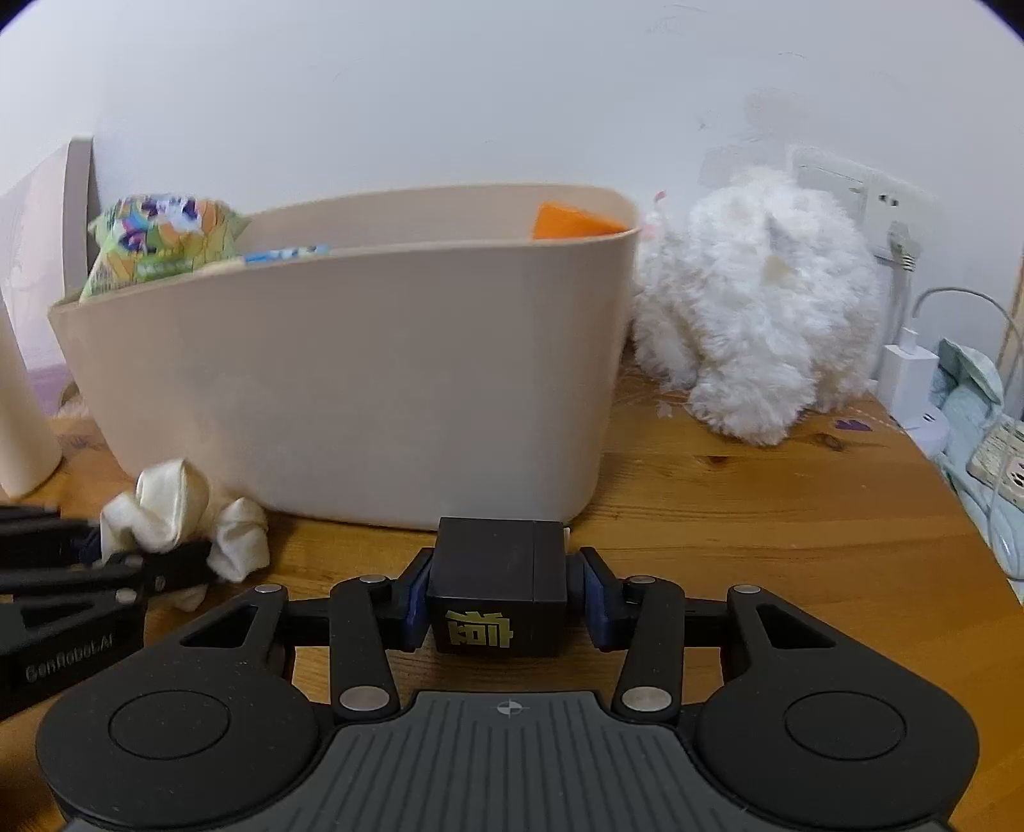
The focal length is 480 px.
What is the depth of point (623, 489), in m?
0.215
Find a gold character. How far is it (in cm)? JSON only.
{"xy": [498, 630], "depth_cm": 11.9}
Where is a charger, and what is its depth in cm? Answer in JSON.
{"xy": [909, 378], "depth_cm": 25.5}
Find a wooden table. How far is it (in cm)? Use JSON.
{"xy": [768, 544], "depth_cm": 18.3}
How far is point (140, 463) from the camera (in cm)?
19.3
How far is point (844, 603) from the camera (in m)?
0.155
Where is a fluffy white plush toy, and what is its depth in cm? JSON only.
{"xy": [756, 320], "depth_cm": 19.6}
